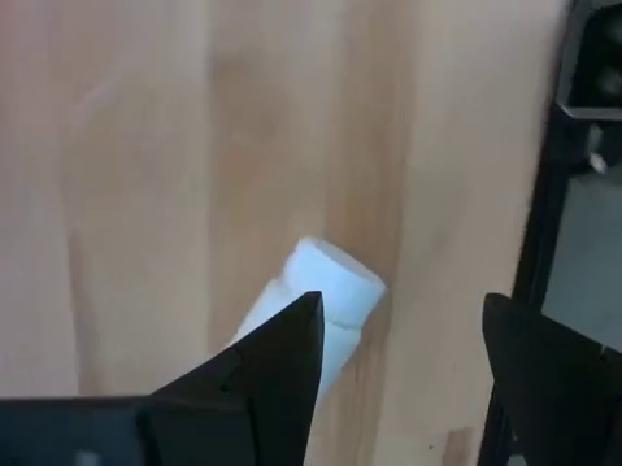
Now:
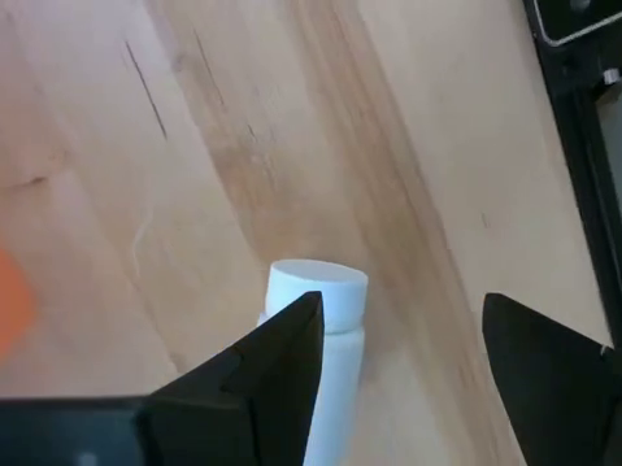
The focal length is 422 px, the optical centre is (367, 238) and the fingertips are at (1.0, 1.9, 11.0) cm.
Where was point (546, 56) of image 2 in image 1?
[555, 121]
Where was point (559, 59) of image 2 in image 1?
[562, 128]
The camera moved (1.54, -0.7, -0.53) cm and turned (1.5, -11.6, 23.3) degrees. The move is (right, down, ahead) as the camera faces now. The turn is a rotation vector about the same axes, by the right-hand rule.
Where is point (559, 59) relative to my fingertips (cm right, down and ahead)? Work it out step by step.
Match in image 1: (562, 128)
Lens distortion: small
Corrected for the turn = (562, 128) rotated by (-1.5, 11.6, -23.3) degrees = (606, 35)
Shift in x = 606 - 559 = 47 px
Pixels from centre = 606 - 367 = 239 px
Depth = (focal length × move right - pixels from centre × move ahead) / shift = (422 × 1.54 - 239 × (-0.53)) / 47 = (649.88 - (-126.67)) / 47 = 776.55 / 47 = 16.5 cm
Right of the camera = (x - centre x) × depth / focal length = (559 - 367) × 16.5 / 422 = 7.5 cm
Down from the camera = (y - centre y) × depth / focal length = (59 - 238) × 16.5 / 422 = -7.0 cm
From the fingertips = (right, down, depth) - fingertips = (7.5, -7.0, 16.5) - (1.0, 1.9, 11.0) = (6.5, -8.9, 5.5) cm
Would closing now pinch that exact spot? no
